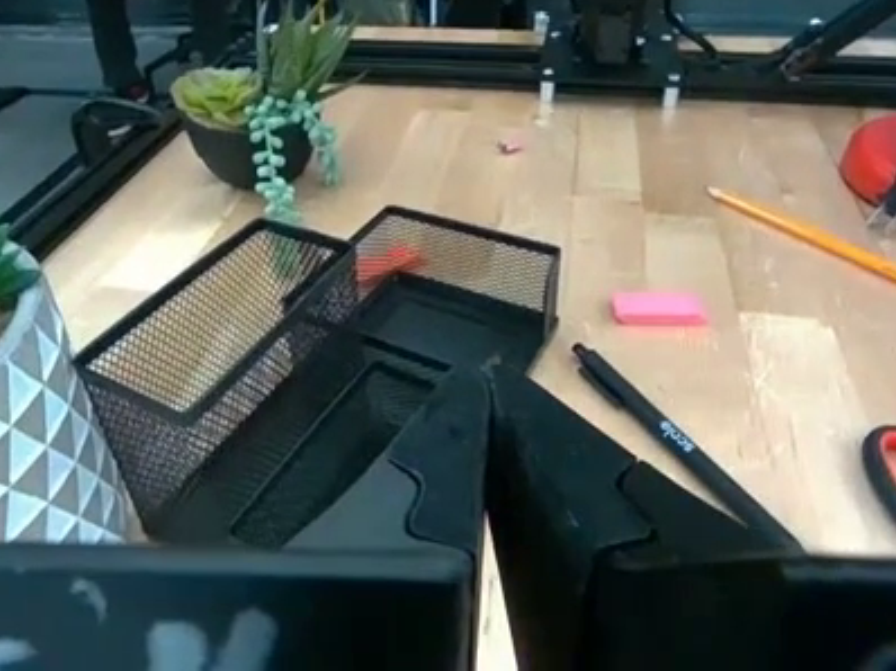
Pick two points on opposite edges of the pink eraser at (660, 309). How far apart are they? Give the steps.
True span ≈ 4.9 cm
Edge pixels: (613, 309), (703, 309)
Apparent span = 703 - 613 = 90 px
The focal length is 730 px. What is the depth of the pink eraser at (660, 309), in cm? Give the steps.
Depth = focal length * true span / apparent span = 730 * 4.9 / 90 = 39.7 cm
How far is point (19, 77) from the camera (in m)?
3.050
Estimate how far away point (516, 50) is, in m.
0.699
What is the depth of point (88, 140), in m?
0.608
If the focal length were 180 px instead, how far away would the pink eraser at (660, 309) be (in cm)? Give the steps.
Depth = focal length * true span / apparent span = 180 * 4.9 / 90 = 9.8 cm
